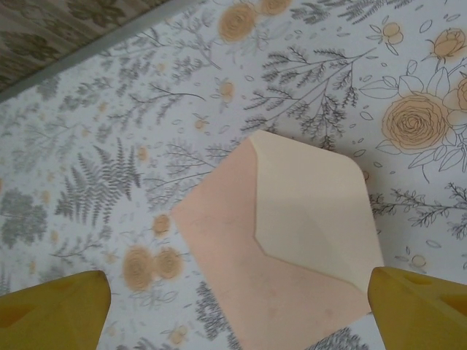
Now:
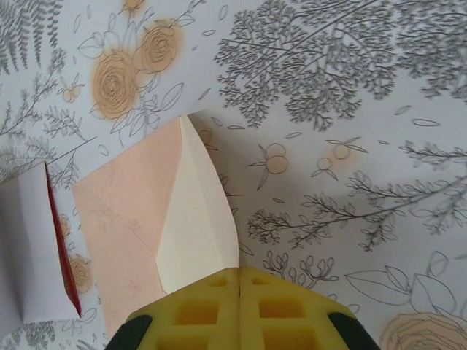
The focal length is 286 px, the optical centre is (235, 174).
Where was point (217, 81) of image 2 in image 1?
[195, 302]
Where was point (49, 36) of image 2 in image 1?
[104, 214]
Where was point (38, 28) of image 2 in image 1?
[98, 205]
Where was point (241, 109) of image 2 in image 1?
[204, 325]
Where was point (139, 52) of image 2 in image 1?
[156, 259]
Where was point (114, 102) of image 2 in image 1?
[135, 280]
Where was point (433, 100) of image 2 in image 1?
out of view
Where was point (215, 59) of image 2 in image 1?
[197, 290]
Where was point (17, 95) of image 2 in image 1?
[74, 237]
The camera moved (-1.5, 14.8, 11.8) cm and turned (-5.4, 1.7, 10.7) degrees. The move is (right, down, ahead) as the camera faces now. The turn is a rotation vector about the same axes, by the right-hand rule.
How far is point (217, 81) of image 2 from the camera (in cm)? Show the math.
Match in image 1: (195, 302)
Lens distortion: small
With the camera's turn undone = (195, 302) rotated by (5.4, -1.7, -10.7) degrees = (209, 277)
Shift in y = 277 − 81 = 196 px
Pixels from centre = 277 − 174 = 103 px
Depth = (focal length × move down − pixels from centre × move ahead) ÷ shift = (286 × 14.8 − 103 × 11.8) ÷ 196 = (4232.8 − 1215.4) ÷ 196 = 3017.4 ÷ 196 = 15.4 cm
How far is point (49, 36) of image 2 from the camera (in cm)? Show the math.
Match in image 1: (104, 214)
Lens distortion: small
With the camera's turn undone = (104, 214) rotated by (5.4, -1.7, -10.7) degrees = (103, 212)
Shift in y = 212 − 36 = 176 px
Pixels from centre = 212 − 174 = 38 px
Depth = (focal length × move down − pixels from centre × move ahead) ÷ shift = (286 × 14.8 − 38 × 11.8) ÷ 176 = (4232.8 − 448.4) ÷ 176 = 3784.4 ÷ 176 = 21.5 cm
